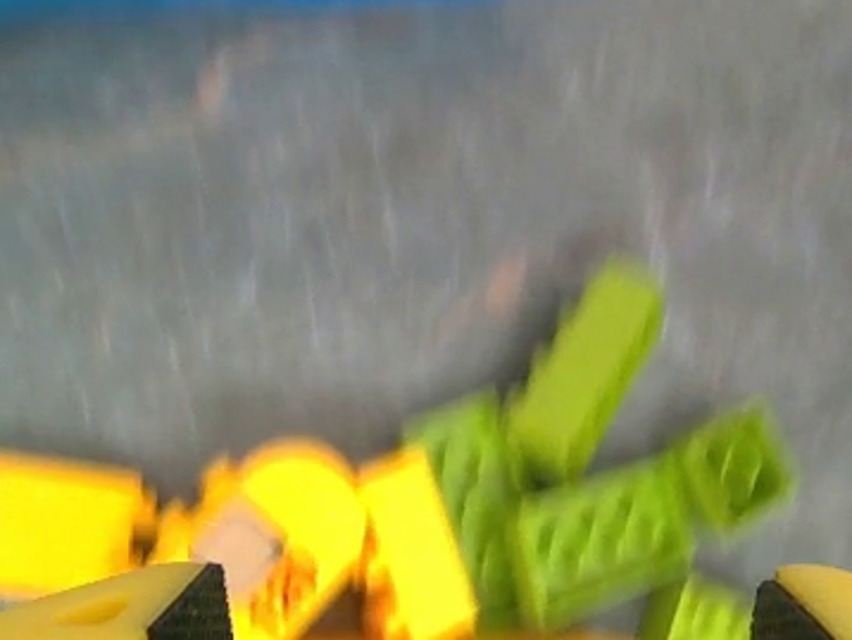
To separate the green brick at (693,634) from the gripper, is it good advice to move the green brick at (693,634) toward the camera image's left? No.
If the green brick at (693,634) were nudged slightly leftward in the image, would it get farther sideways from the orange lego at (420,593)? No.
